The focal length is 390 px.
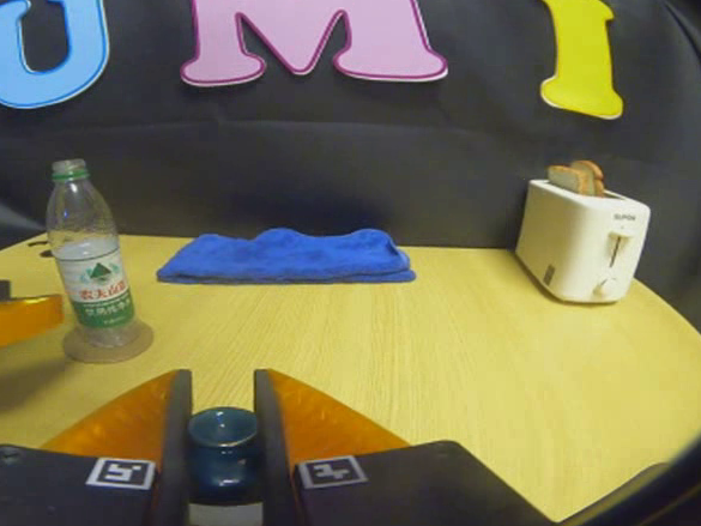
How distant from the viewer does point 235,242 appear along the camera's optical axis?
0.617 meters

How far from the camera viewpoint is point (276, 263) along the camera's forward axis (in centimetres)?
55.0

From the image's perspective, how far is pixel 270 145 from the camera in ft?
1.827

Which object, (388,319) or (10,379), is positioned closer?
(10,379)

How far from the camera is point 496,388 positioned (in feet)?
1.084

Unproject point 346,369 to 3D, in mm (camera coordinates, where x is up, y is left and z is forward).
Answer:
(-115, -2, 358)

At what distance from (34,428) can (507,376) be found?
0.433m

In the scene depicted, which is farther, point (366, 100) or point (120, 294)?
point (366, 100)

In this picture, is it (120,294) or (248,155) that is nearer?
(120,294)

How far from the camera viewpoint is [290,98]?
1.691ft

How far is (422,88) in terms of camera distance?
51.2 centimetres

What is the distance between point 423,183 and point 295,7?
361mm

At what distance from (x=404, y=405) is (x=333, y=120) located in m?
0.443

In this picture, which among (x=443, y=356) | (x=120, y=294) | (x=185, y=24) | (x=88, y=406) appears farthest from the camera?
(x=185, y=24)

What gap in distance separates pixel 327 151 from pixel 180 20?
331mm

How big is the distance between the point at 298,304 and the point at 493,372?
0.833 ft

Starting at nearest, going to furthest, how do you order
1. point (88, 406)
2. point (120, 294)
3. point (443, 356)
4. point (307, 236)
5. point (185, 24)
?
1. point (88, 406)
2. point (120, 294)
3. point (443, 356)
4. point (185, 24)
5. point (307, 236)

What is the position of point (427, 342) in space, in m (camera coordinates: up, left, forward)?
(-0.096, -0.088, 0.408)

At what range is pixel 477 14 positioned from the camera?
447 mm

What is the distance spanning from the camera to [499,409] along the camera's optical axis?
0.303 m

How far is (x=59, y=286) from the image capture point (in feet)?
1.513

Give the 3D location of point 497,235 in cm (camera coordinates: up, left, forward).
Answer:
(4.9, -27.1, 65.8)

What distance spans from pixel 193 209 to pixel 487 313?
1.664ft
